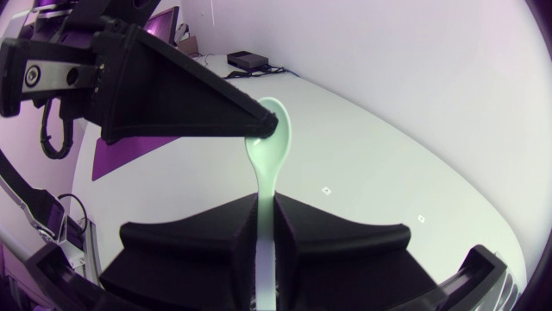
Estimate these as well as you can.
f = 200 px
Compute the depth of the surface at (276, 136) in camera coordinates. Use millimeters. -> 101 mm
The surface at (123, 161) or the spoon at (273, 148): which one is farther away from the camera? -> the surface at (123, 161)
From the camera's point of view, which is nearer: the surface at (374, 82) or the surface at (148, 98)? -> the surface at (148, 98)
